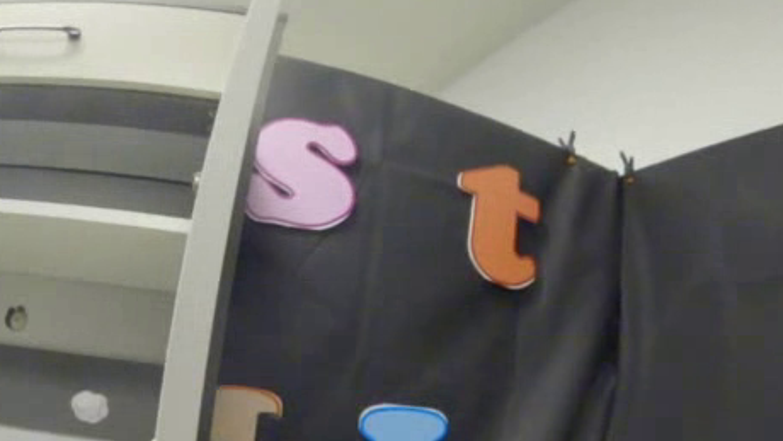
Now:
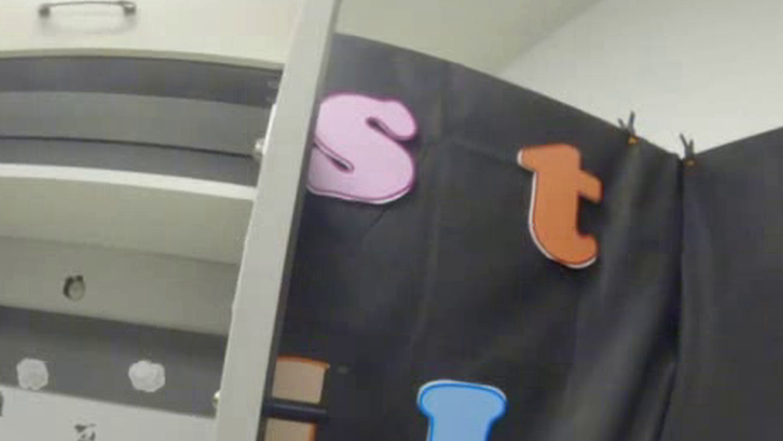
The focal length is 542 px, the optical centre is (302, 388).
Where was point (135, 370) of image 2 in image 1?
[77, 400]
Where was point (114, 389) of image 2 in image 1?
[58, 419]
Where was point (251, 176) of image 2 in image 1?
[187, 205]
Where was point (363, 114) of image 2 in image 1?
[304, 139]
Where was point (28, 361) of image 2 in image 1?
out of view
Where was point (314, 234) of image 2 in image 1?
[253, 260]
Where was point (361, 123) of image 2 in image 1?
[302, 148]
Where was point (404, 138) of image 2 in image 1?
[344, 163]
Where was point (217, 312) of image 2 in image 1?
[156, 341]
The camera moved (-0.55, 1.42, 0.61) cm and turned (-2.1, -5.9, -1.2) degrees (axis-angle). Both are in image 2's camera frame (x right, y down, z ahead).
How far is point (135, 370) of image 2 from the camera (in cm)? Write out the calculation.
In image 1: (77, 400)
Lens distortion: too large to triangulate
Depth by eye ≈ 72.9 cm
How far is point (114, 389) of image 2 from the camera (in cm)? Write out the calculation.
In image 1: (58, 419)
Lens distortion: too large to triangulate
Depth by eye ≈ 72.5 cm
